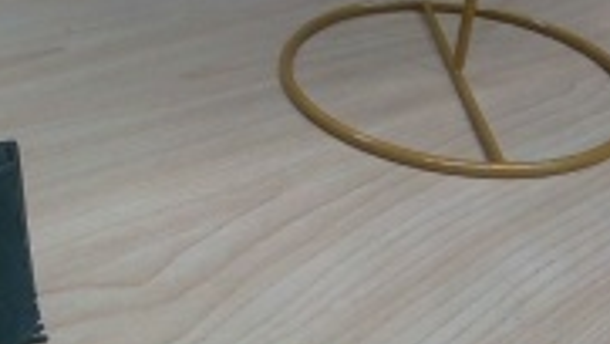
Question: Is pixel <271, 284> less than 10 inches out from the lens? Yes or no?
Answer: yes

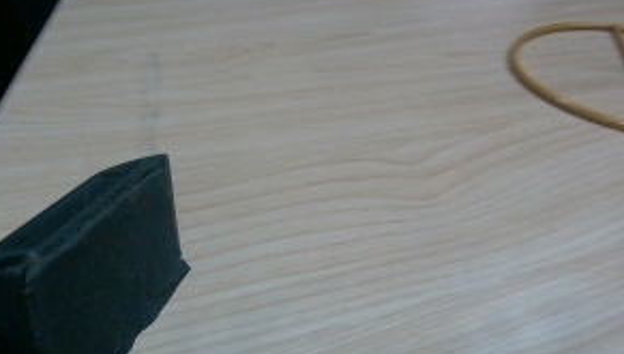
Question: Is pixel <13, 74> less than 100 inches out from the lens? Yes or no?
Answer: yes

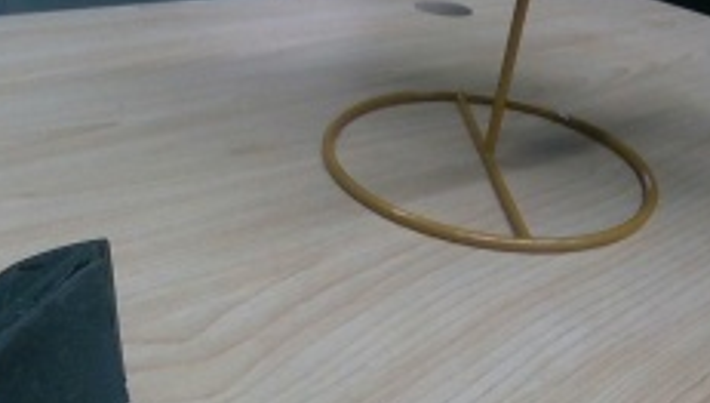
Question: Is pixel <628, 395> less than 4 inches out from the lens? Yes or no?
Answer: no

